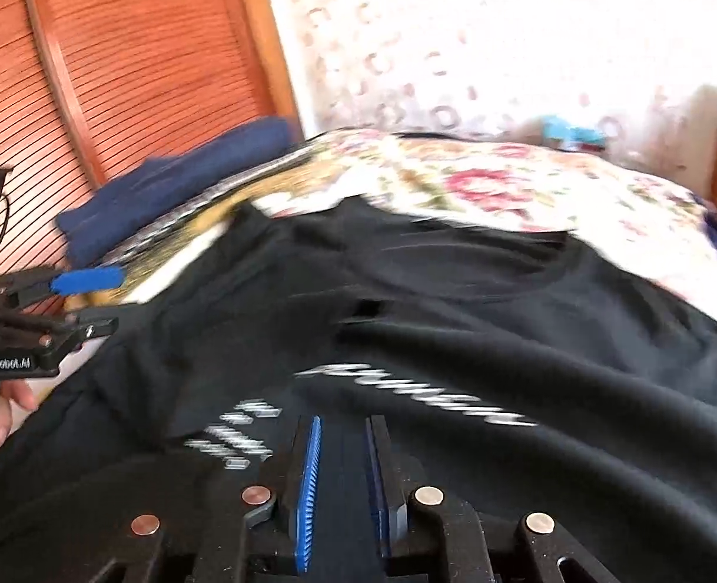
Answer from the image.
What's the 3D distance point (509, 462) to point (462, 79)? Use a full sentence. The real-world distance between point (509, 462) and point (462, 79) is approximately 75.9in.
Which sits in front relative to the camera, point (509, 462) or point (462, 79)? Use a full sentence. From the camera's viewpoint, the closer of point (509, 462) and point (462, 79) is point (509, 462).
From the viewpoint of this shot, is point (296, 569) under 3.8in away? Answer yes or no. Yes.
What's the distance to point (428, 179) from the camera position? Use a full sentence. In camera coordinates, point (428, 179) has a depth of 38.3in.
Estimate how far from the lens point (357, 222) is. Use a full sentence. The z-distance from the camera to point (357, 222) is 11.3in.
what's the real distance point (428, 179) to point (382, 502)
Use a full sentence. From point (428, 179) to point (382, 502) it is 39.0in.
